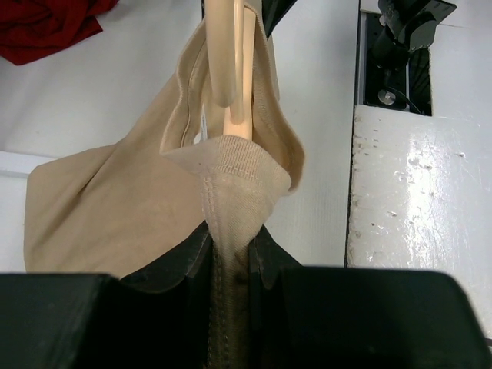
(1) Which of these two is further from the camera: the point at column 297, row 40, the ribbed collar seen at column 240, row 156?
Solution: I'd go with the point at column 297, row 40.
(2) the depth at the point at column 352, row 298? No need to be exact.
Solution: 3 cm.
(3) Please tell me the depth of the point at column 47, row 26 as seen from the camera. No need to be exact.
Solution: Roughly 49 cm from the viewpoint.
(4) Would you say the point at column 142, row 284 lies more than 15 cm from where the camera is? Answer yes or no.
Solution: no
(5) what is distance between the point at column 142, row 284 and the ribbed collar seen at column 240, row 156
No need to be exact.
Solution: The distance is about 6 cm.
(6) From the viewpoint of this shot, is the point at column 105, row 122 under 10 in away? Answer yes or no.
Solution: no
